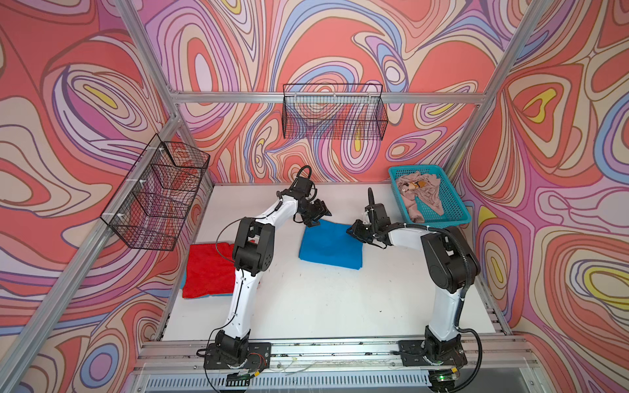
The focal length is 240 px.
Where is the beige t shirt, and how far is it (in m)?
(426, 187), 1.177 m
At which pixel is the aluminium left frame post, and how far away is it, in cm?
(97, 239), 58.5 cm
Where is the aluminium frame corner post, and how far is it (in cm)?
(535, 9), 72.0 cm
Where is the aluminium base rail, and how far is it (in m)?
(295, 366), 0.738 m
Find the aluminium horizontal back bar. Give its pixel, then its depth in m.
(176, 98), 0.907 m
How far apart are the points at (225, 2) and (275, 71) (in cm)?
23.5
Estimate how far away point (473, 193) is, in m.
1.03
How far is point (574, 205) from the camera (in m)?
0.63
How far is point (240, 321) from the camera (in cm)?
63.7
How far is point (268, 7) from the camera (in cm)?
74.5
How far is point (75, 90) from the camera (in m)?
0.57
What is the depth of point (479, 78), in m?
0.89
